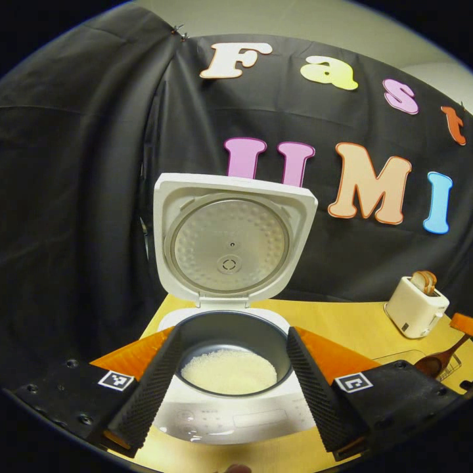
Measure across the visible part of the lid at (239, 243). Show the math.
Actual size ≈ 21.9 cm
Opposite edges: (154, 236), (302, 249)
Size in pixels = √((302 − 154)² + (249 − 236)²) = 149 px
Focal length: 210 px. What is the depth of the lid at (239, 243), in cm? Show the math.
Depth = focal length × actual size ÷ size in pixels = 210 × 21.9 ÷ 149 = 30.9 cm
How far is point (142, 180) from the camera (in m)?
0.63
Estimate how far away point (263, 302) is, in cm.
63.4
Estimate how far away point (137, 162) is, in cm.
58.7
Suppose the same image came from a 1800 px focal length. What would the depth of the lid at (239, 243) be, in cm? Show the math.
Depth = focal length × actual size ÷ size in pixels = 1800 × 21.9 ÷ 149 = 264.6 cm
